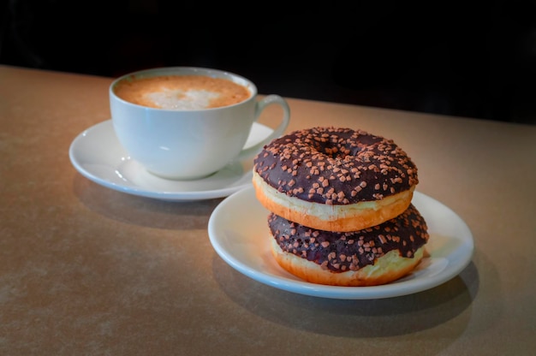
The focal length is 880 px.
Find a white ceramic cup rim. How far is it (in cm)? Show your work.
Pixel: (186, 72)
Edges: (110, 84), (254, 84)
Apparent span = 254 - 110 = 144 px
Physical span: about 10.5 cm
Depth = focal length * physical span / apparent span = 880 * 10.5 / 144 = 64.2 cm
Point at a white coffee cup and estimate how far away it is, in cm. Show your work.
Pixel: (191, 128)
Edges: (116, 130), (287, 125)
Apparent span = sqrt((287 - 116)^2 + (130 - 125)^2) = 171 px
Physical span: about 11.3 cm
Depth = focal length * physical span / apparent span = 880 * 11.3 / 171 = 58.2 cm
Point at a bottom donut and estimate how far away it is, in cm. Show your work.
Pixel: (350, 251)
Edges: (273, 252), (424, 247)
Apparent span = sqrt((424 - 273)^2 + (252 - 247)^2) = 151 px
Physical span: about 8.1 cm
Depth = focal length * physical span / apparent span = 880 * 8.1 / 151 = 47.2 cm
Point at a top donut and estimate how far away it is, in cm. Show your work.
Pixel: (336, 166)
Edges: (255, 161), (416, 171)
Apparent span = sqrt((416 - 255)^2 + (171 - 161)^2) = 161 px
Physical span: about 8.7 cm
Depth = focal length * physical span / apparent span = 880 * 8.7 / 161 = 47.6 cm
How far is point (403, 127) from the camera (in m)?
0.744
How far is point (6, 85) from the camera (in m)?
0.808
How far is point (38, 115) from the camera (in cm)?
73.4
